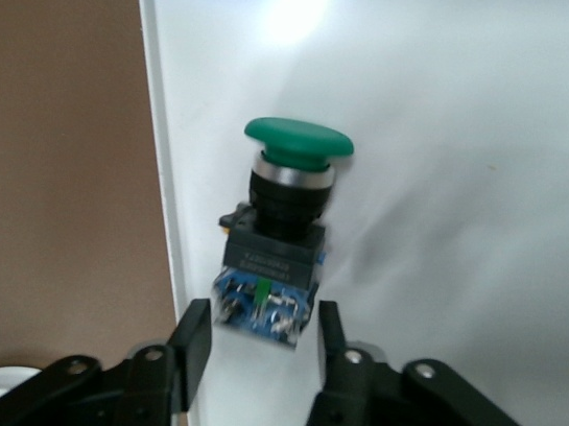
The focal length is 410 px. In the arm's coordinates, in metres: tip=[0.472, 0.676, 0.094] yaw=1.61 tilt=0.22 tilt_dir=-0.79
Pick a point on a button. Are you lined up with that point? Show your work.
Button: pixel (288, 208)
Spot straight below the gripper: (266, 324)
Gap right in the image: about 0.010 m
Gap up in the image: about 0.052 m
Image right, in the arm's axes = (cos(yaw), sin(yaw)) = (cos(1.61), sin(1.61)) = (-0.039, 0.999)
Image up, in the arm's axes = (-sin(yaw), cos(yaw)) = (-0.999, -0.039)
Move = gap right * image right + gap up * image up = 0.010 * (-0.039, 0.999) + 0.052 * (-0.999, -0.039) = (-0.052, 0.008) m
Goal = tip + move = (0.472, 0.676) + (-0.052, 0.008) = (0.420, 0.684) m
Length of the move = sqrt((-0.052)^2 + 0.008^2) = 0.053 m
Lined up (within 0.02 m)? 0.053 >= 0.02, so no
